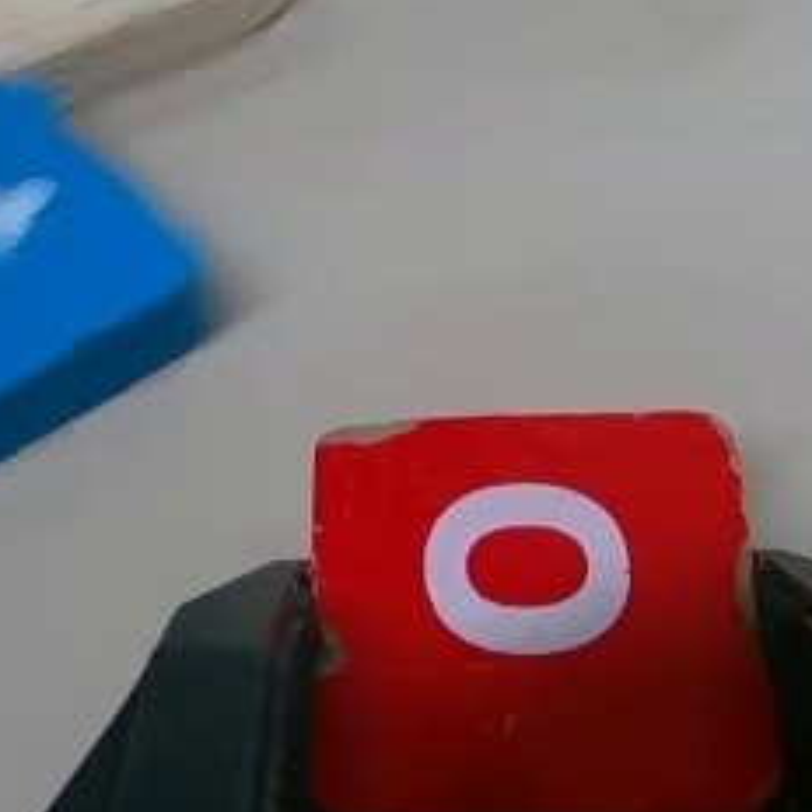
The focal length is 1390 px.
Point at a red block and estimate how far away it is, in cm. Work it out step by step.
Position in the image: (544, 680)
Opposite edges: (328, 640), (755, 633)
Size in the image = √((755 − 328)² + (640 − 633)²) = 427 px
True size ≈ 2.8 cm
Distance from the camera = focal length × true size ÷ size in the image = 1390 × 2.8 ÷ 427 = 9.1 cm
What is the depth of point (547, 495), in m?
0.098
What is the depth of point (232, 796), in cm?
6.8
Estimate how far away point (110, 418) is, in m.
0.118
